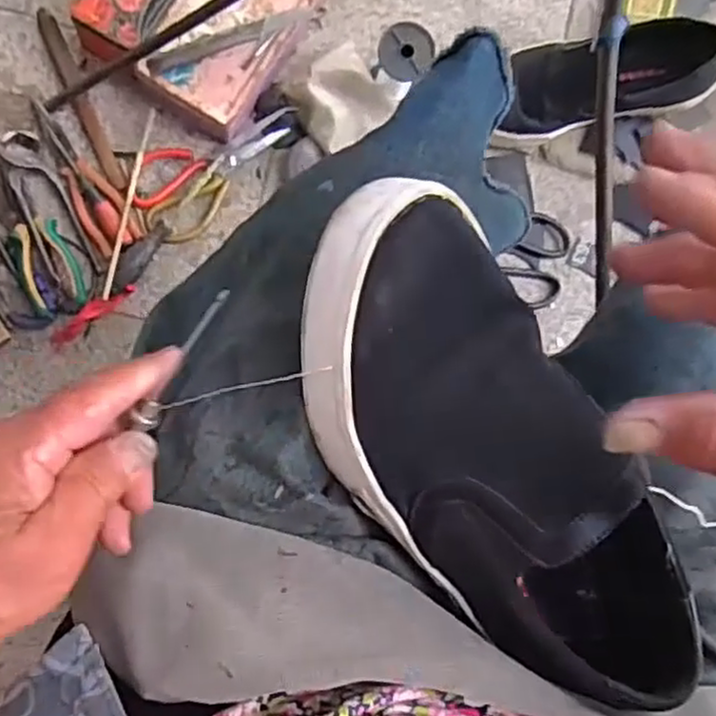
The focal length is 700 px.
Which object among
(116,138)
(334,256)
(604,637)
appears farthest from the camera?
(116,138)

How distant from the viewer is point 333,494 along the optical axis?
325mm

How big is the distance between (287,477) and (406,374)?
7.0 cm

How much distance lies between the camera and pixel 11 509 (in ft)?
0.76

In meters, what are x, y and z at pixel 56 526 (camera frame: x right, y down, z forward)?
(-0.112, 0.063, 0.241)

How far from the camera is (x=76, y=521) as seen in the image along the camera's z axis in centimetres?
24.7

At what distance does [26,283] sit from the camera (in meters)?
0.73

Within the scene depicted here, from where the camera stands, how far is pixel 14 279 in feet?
2.47

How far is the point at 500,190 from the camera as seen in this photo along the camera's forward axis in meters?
0.47

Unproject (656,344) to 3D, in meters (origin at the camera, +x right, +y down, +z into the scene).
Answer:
(0.176, -0.004, 0.450)

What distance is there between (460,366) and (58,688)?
0.24 meters

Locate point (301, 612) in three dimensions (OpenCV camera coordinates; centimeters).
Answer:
(-2.6, 11.3, 29.6)

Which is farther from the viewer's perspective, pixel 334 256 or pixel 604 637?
pixel 604 637

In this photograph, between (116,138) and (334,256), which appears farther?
(116,138)

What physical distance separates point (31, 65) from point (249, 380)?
2.166 feet

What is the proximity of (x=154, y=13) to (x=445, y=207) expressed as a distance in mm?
608

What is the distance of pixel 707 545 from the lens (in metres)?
0.40

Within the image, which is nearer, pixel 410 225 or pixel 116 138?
pixel 410 225

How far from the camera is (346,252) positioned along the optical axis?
0.909 ft

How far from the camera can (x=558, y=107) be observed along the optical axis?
840 mm

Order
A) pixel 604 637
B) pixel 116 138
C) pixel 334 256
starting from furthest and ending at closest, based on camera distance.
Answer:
pixel 116 138 > pixel 604 637 > pixel 334 256

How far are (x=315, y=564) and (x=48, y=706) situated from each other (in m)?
0.15

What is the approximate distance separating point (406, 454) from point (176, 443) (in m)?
0.11
